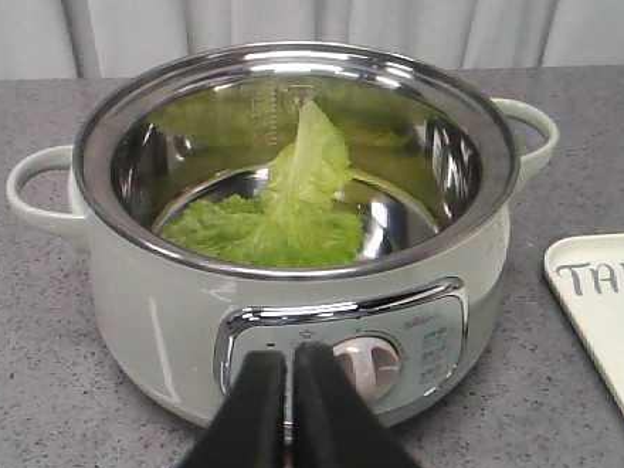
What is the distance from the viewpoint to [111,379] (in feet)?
1.362

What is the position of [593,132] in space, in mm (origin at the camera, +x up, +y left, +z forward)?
(92, -255, 652)

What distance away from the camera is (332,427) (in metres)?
0.089

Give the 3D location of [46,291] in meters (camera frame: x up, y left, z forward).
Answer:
(-0.039, 0.181, 0.473)

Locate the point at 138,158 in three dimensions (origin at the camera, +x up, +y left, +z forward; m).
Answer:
(0.045, 0.103, 0.412)

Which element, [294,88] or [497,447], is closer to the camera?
[497,447]

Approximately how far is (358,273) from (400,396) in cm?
7.5

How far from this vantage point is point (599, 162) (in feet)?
2.007

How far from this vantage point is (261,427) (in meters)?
0.089

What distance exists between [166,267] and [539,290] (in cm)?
28.1

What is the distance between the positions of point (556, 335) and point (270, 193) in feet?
0.656

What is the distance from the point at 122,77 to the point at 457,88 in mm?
427

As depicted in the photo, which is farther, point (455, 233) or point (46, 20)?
point (46, 20)

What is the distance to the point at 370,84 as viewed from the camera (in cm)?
45.5

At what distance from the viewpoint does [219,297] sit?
0.300 metres

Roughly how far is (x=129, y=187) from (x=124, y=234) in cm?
9.5

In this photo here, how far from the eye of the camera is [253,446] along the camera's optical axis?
0.278ft

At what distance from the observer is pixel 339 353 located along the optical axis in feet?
0.998

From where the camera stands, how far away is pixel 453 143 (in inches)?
16.39

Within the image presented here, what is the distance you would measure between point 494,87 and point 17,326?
0.508 m

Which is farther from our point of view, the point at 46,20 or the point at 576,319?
the point at 46,20

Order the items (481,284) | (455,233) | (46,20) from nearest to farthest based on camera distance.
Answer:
(455,233)
(481,284)
(46,20)

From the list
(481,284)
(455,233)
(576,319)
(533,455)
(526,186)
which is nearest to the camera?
(455,233)
